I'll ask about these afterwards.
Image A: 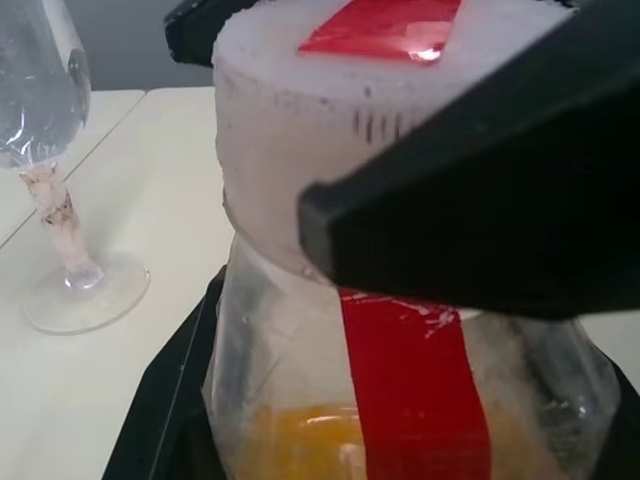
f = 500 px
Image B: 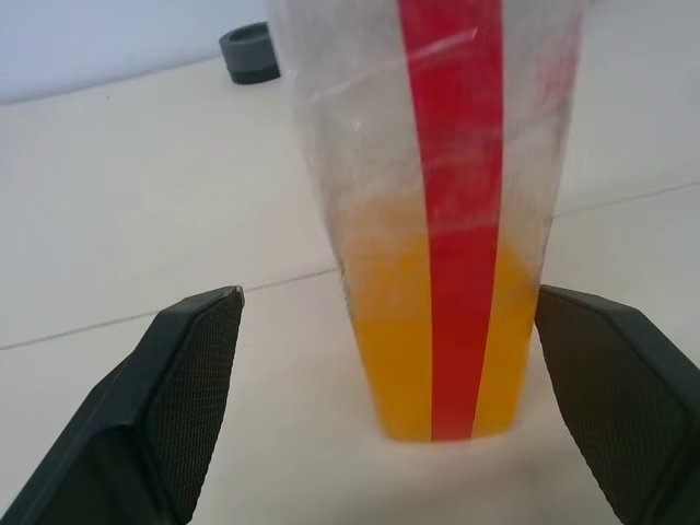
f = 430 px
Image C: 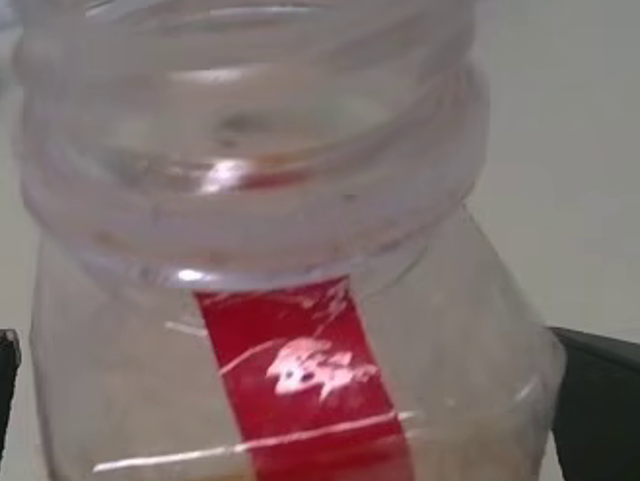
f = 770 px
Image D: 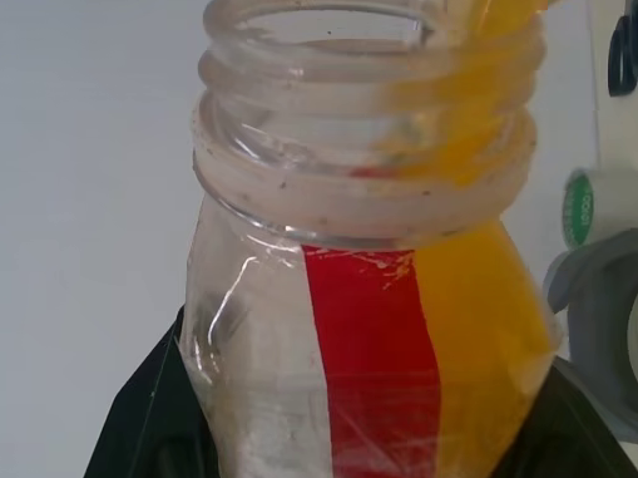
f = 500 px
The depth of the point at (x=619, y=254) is 40.8 centimetres.
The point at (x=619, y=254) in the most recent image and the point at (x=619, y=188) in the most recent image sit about 6.0 centimetres from each other.
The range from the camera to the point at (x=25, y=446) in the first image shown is 22.0 centimetres.
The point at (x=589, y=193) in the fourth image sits 43.7 centimetres from the camera.
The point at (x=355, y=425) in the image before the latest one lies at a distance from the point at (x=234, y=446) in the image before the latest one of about 1.1 centimetres.
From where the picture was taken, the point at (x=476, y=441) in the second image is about 11.5 centimetres away.
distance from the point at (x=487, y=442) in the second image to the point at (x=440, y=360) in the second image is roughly 3.7 centimetres
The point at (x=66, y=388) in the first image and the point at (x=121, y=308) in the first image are 5.4 centimetres apart.
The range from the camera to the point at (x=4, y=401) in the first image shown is 23.9 centimetres.
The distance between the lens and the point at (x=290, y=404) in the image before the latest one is 7.1 centimetres.
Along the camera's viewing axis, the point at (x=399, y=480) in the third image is 7.3 centimetres out.
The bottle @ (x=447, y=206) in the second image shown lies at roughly 7.4 centimetres from the camera.
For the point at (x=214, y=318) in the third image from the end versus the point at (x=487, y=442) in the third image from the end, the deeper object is the point at (x=487, y=442) in the third image from the end.
